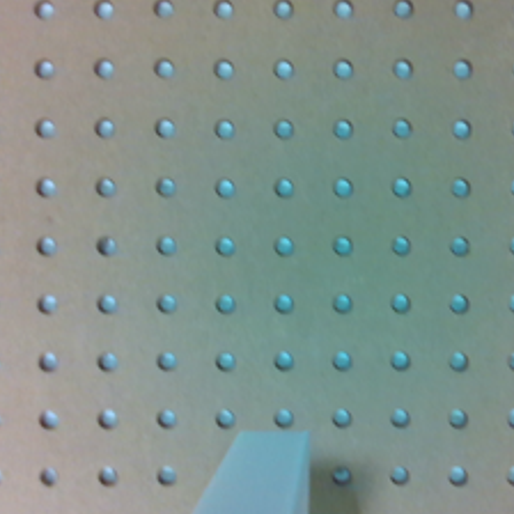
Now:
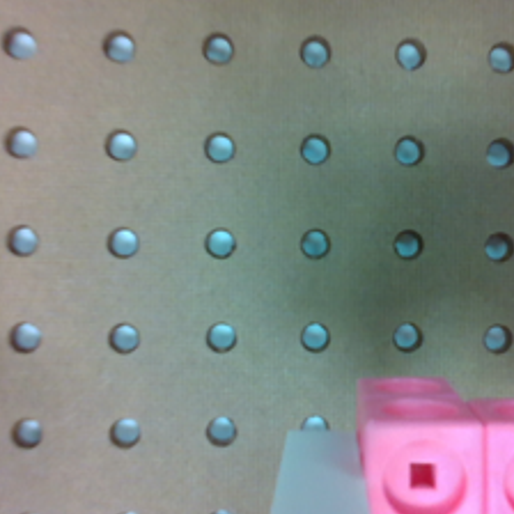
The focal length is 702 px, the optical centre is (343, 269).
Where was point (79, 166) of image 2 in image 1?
[435, 433]
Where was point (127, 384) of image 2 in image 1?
out of view
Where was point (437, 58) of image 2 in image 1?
out of view
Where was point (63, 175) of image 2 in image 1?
[425, 439]
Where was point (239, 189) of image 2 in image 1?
out of view
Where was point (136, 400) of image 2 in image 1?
out of view
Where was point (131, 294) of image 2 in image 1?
[464, 509]
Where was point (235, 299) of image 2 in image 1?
out of view
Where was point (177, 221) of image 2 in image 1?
[492, 465]
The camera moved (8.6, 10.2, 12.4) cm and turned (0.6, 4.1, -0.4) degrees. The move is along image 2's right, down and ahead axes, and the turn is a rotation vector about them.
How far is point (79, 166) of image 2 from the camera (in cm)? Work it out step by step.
In image 1: (435, 433)
Lens distortion: small
With the camera's turn undone = (435, 433) rotated by (-0.6, -4.1, 0.4) degrees = (383, 440)
Disparity in x = 383 − 79 = 304 px
Pixels from centre = 383 − 343 = 40 px
Depth = (focal length × move right − pixels from centre × move ahead) ÷ disparity = (702 × 8.6 − 40 × 12.4) ÷ 304 = (6037.2 − 496) ÷ 304 = 5541.2 ÷ 304 = 18.2 cm
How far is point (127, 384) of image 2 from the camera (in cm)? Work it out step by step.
In image 1: out of view, so can't triangulate
Depth by eye ≈ 18.8 cm
